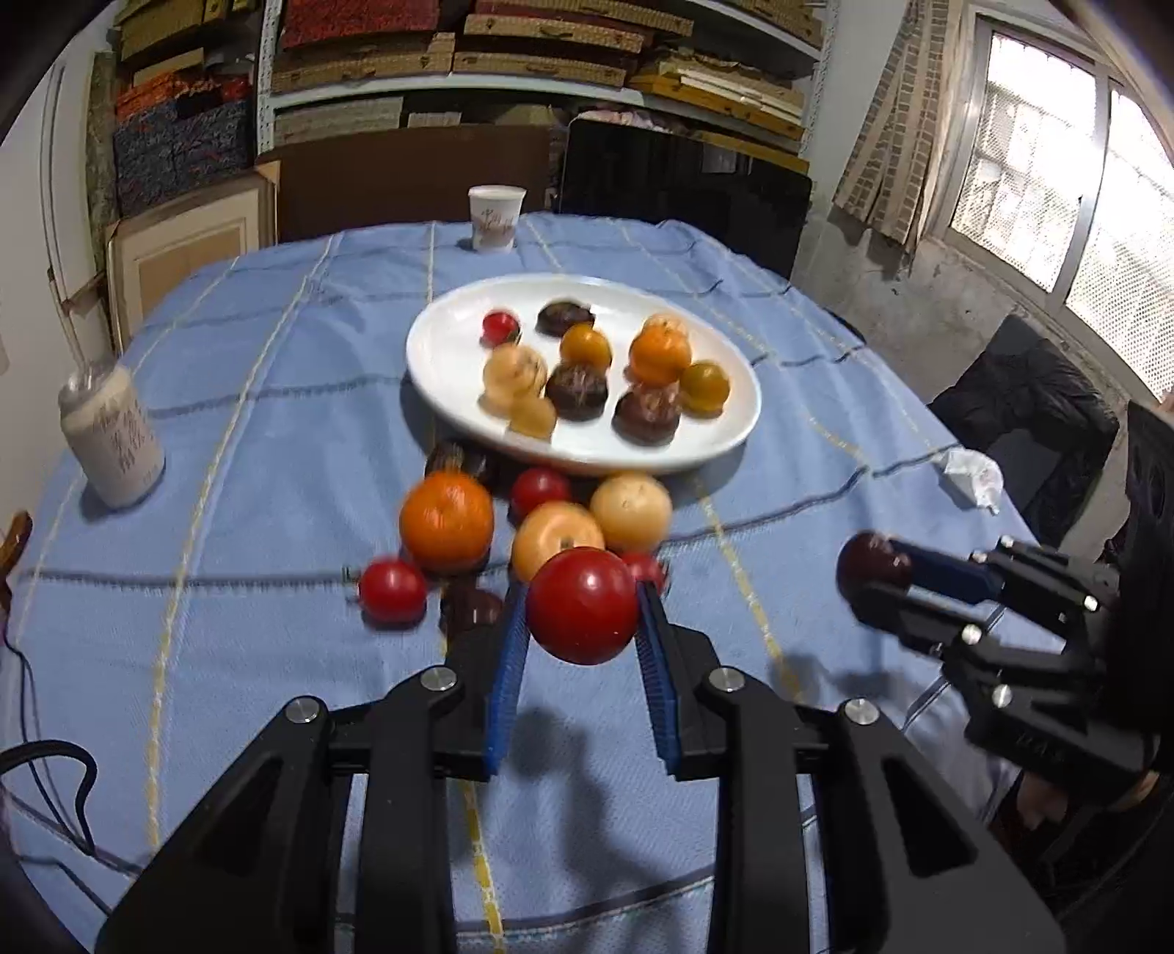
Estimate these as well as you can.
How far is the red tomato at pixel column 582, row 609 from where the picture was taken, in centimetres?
Roughly 10.4 centimetres.
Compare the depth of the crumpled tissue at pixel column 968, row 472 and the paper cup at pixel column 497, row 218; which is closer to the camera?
It looks like the crumpled tissue is nearer.
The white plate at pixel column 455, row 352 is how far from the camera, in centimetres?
About 31.7 centimetres.
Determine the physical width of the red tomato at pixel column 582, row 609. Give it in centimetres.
I'd put it at 2.8 centimetres.
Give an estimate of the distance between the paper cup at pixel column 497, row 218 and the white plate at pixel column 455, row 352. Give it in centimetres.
Looks like 28.7 centimetres.
